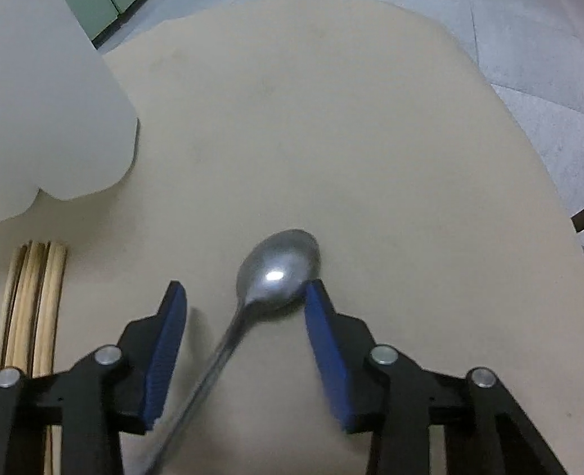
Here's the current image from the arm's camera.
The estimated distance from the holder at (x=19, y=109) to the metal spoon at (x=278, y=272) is 5 in.
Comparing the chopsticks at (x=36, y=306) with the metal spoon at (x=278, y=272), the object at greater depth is the chopsticks.
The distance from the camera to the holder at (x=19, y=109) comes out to 4 in.
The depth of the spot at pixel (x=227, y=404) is 5 in.
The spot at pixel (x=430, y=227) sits 5 in from the camera.
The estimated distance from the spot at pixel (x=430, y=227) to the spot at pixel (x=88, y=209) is 7 in.
